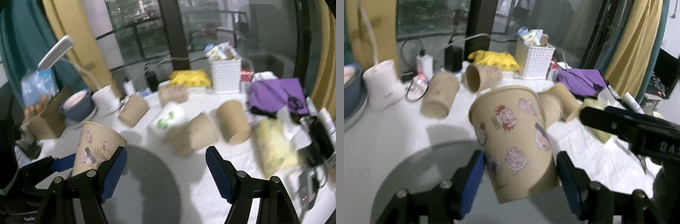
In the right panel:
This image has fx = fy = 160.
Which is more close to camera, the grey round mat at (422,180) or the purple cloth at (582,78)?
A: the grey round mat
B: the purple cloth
A

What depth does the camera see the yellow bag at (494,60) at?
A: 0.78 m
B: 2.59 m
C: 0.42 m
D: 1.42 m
C

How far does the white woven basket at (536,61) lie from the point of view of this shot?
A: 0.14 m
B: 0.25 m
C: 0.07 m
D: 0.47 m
D

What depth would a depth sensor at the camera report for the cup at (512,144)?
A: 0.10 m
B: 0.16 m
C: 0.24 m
A

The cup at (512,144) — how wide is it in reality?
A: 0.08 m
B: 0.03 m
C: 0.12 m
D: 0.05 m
D

